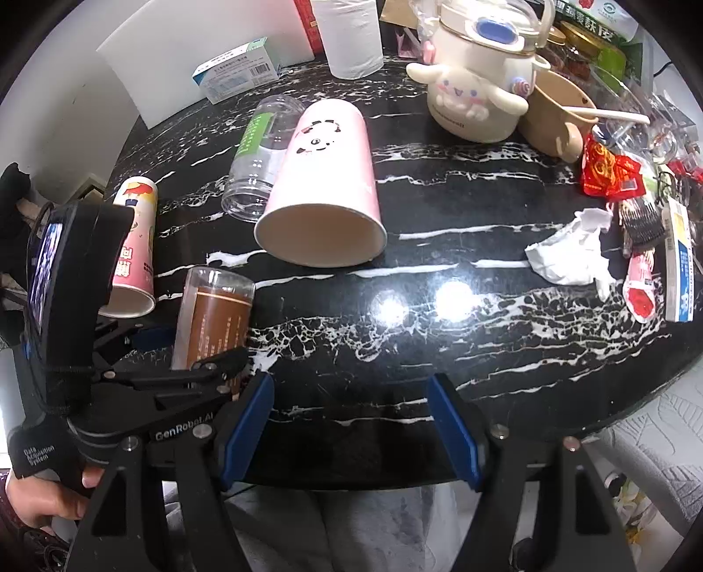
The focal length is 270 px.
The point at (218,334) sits 17.2 cm from the camera.
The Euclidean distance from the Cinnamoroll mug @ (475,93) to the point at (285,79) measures 29.6 cm.
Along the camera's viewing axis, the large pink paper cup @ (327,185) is 14.4 cm out.
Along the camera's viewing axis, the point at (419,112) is 23.9 cm out.
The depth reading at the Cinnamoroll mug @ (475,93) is 14.0 cm.
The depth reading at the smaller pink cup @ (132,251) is 20.5 cm.
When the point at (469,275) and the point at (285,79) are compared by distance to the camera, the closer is the point at (469,275).
